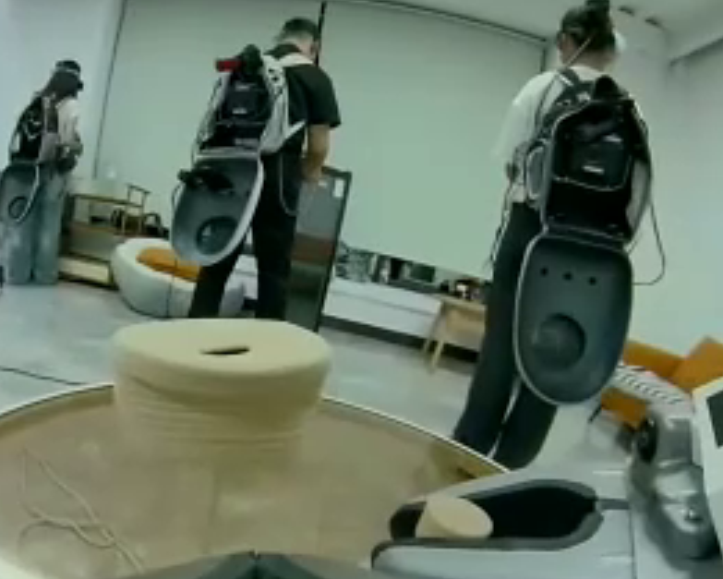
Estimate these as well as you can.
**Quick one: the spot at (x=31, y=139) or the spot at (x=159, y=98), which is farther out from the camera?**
The spot at (x=159, y=98)

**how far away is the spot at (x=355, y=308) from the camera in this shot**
10.7 feet

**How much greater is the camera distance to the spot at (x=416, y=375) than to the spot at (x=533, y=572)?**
8.2 feet

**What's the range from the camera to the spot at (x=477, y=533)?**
0.6 feet

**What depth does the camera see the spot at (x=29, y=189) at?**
7.6 feet

